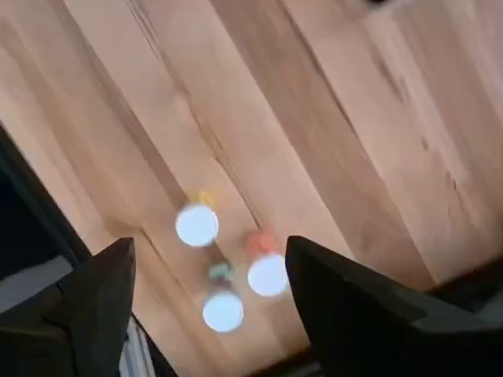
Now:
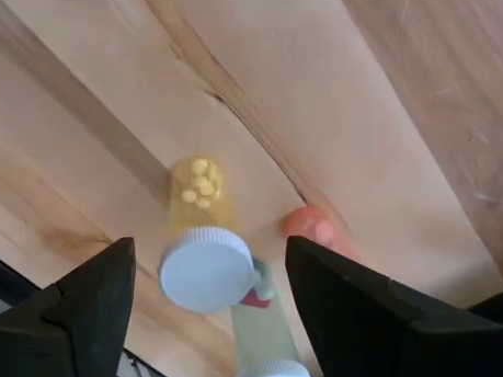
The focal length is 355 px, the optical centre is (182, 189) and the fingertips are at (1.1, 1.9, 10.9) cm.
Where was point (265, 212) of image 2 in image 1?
[235, 229]
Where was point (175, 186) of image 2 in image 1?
[188, 204]
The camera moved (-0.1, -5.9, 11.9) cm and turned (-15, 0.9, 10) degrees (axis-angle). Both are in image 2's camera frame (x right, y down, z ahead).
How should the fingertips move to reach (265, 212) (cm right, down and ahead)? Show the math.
Same point in image 1: (235, 229)
Lens distortion: small
Without the rotation = (235, 229) rotated by (15, -0.9, -10) degrees = (228, 127)
Shift in y = 127 - 212 = -85 px
Pixels from centre = 127 - 189 = -62 px
Depth = (focal length * move down - pixels from centre * move ahead) / shift = (355 * (-5.9) - (-62) * 11.9) / (-85) = (-2094.5 - (-737.8)) / (-85) = -1356.7 / (-85) = 16.0 cm
Right of the camera = (x - centre x) * depth / focal length = (265 - 182) * 16.0 / 355 = 3.7 cm
Down from the camera = (y - centre y) * depth / focal length = (212 - 189) * 16.0 / 355 = 1.0 cm
From the fingertips = (right, down, depth) - fingertips = (3.7, 1.0, 16.0) - (1.1, 1.9, 10.9) = (2.6, -0.9, 5.1) cm
Between the fingers? no
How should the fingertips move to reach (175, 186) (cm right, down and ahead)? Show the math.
Same point in image 1: (188, 204)
Lens distortion: small
Without the rotation = (188, 204) rotated by (15, -0.9, -10) degrees = (177, 109)
Shift in y = 109 - 186 = -77 px
Pixels from centre = 109 - 189 = -80 px
Depth = (focal length * move down - pixels from centre * move ahead) / shift = (355 * (-5.9) - (-80) * 11.9) / (-77) = (-2094.5 - (-952)) / (-77) = -1142.5 / (-77) = 14.8 cm
Right of the camera = (x - centre x) * depth / focal length = (175 - 182) * 14.8 / 355 = -0.3 cm
Down from the camera = (y - centre y) * depth / focal length = (186 - 189) * 14.8 / 355 = -0.1 cm
From the fingertips = (right, down, depth) - fingertips = (-0.3, -0.1, 14.8) - (1.1, 1.9, 10.9) = (-1.4, -2.0, 3.9) cm
Between the fingers? no
